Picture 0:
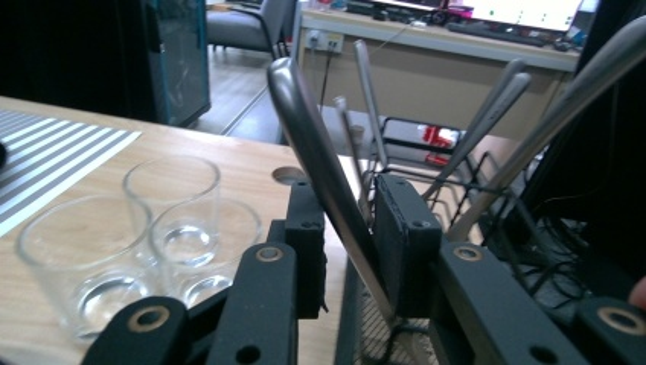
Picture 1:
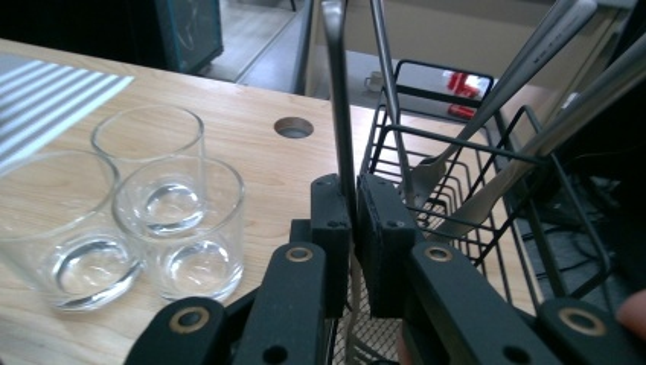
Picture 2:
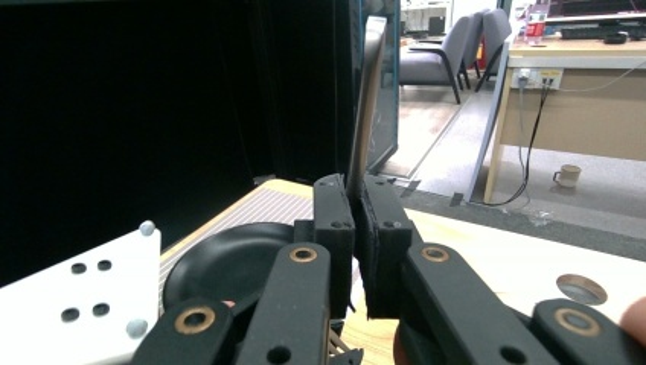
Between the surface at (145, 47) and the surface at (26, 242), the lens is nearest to the surface at (26, 242).
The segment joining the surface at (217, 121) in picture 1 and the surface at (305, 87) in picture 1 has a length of 1367 mm.
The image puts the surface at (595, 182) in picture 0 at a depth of 1167 mm.
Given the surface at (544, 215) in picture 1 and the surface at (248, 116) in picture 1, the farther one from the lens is the surface at (544, 215) in picture 1.
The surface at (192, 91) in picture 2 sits 1269 mm from the camera.
